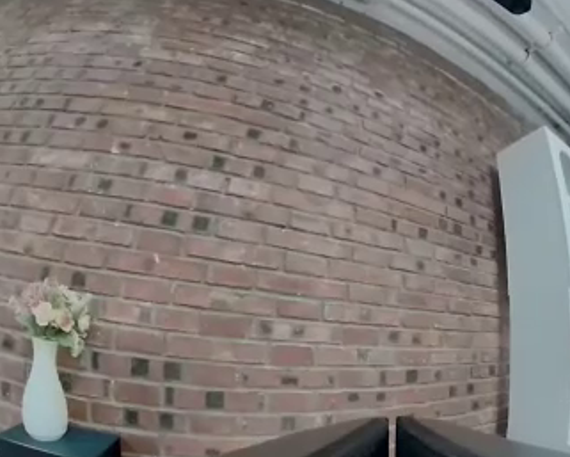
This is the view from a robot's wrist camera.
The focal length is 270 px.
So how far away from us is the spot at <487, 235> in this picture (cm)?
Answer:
91.4
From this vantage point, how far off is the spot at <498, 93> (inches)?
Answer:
53.4
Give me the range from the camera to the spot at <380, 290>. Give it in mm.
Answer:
751
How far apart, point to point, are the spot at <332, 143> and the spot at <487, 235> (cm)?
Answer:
73.6
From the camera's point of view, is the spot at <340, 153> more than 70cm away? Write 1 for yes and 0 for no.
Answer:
1
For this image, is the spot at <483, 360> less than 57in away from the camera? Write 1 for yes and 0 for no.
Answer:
1
